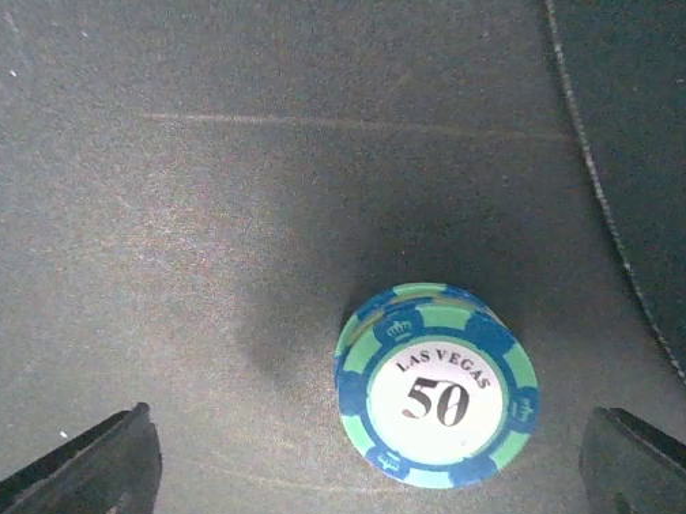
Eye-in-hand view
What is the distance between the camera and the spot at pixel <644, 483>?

7.3 centimeters

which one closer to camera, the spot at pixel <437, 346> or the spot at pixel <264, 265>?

the spot at pixel <437, 346>

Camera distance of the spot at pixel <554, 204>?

11.1 centimeters

